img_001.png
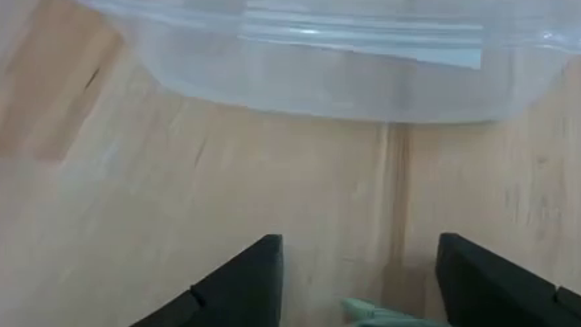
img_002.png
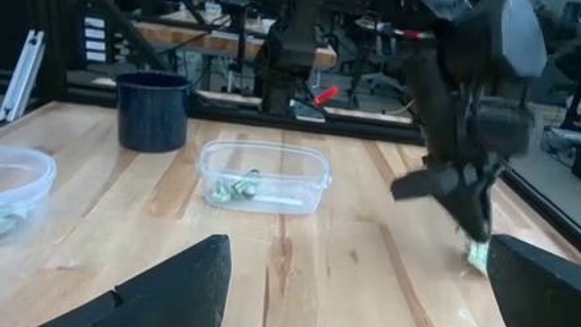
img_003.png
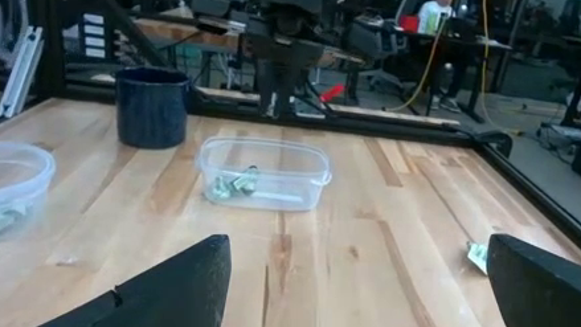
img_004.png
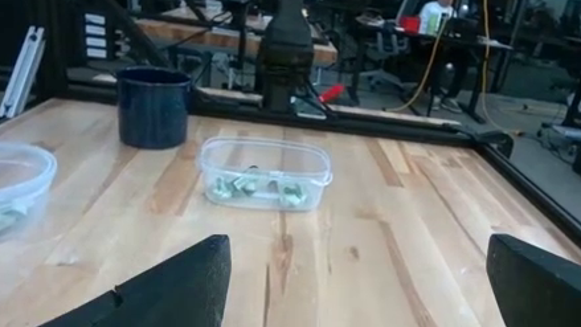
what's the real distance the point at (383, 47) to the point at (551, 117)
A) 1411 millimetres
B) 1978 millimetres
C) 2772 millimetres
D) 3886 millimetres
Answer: B
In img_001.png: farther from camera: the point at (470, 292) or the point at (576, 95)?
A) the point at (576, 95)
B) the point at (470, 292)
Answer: A
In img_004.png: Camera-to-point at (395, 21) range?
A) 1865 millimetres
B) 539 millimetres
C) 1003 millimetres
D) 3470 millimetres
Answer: D
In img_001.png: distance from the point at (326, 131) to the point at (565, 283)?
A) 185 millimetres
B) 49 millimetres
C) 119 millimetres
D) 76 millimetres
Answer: D
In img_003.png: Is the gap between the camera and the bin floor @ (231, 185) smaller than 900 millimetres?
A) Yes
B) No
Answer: A
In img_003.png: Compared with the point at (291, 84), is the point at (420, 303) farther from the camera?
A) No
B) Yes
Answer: A
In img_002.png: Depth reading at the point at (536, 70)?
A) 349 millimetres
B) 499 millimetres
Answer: A
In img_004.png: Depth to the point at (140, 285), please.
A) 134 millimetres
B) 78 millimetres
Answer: B
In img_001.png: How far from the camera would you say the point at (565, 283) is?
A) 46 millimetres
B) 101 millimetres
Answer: B
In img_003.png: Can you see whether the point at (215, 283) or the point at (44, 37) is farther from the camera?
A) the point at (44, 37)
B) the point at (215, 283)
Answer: A
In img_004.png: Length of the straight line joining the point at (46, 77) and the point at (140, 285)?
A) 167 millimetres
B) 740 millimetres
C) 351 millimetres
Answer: B
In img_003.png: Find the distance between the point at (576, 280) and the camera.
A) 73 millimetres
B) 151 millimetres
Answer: A
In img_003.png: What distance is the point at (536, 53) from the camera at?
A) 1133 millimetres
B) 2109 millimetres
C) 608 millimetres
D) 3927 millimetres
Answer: D
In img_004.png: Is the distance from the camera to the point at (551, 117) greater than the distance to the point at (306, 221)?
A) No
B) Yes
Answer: B
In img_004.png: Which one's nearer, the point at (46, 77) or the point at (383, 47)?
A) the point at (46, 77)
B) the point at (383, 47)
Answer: A
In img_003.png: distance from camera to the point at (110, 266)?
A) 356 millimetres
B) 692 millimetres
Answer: A
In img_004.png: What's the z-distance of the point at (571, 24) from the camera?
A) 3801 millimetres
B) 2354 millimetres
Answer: A
